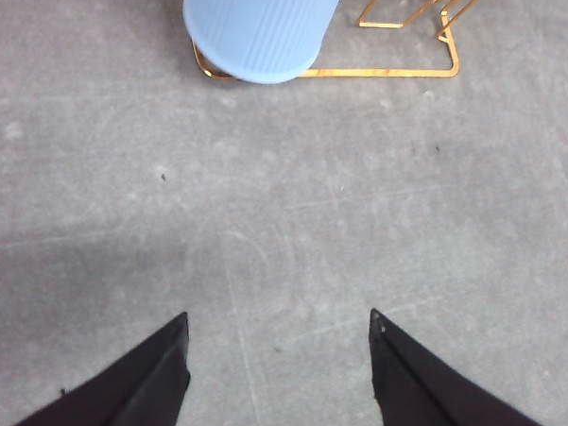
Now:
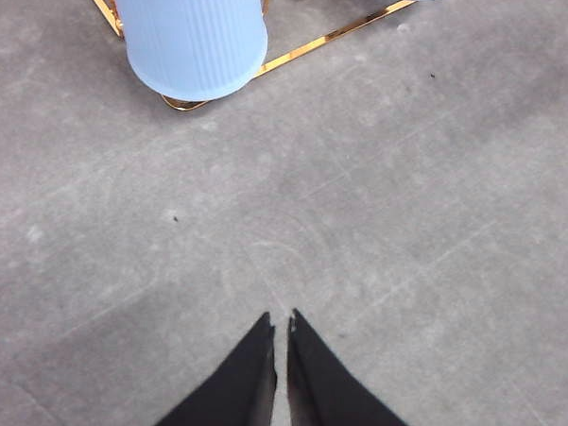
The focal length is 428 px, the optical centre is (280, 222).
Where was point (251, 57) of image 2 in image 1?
[301, 59]
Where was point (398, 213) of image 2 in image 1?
[366, 256]
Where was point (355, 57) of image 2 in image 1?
[381, 101]
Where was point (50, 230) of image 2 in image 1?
[31, 134]
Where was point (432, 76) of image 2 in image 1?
[437, 148]
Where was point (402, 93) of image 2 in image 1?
[407, 151]
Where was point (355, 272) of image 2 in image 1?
[310, 295]
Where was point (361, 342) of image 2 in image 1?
[292, 362]
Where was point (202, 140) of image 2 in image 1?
[217, 113]
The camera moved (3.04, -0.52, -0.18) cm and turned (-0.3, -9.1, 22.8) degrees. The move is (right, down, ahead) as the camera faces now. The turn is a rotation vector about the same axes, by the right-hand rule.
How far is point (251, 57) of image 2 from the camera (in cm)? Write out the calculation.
Match in image 1: (301, 59)
Lens distortion: small
With the camera's turn undone = (301, 59) rotated by (0.3, 9.1, -22.8) degrees = (302, 46)
Disparity in x = 302 - 251 = 51 px
Pixels from centre = 302 - 280 = 22 px
Depth = (focal length * move right - pixels from centre * move ahead) / disparity = (428 * 3.04 - 22 * (-0.18)) / 51 = (1301.12 - (-3.96)) / 51 = 1305.08 / 51 = 25.6 cm
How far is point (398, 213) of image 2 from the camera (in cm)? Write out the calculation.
Match in image 1: (366, 256)
Lens distortion: small
With the camera's turn undone = (366, 256) rotated by (0.3, 9.1, -22.8) degrees = (444, 204)
Disparity in x = 444 - 398 = 46 px
Pixels from centre = 444 - 280 = 164 px
Depth = (focal length * move right - pixels from centre * move ahead) / disparity = (428 * 3.04 - 164 * (-0.18)) / 46 = (1301.12 - (-29.52)) / 46 = 1330.64 / 46 = 28.9 cm
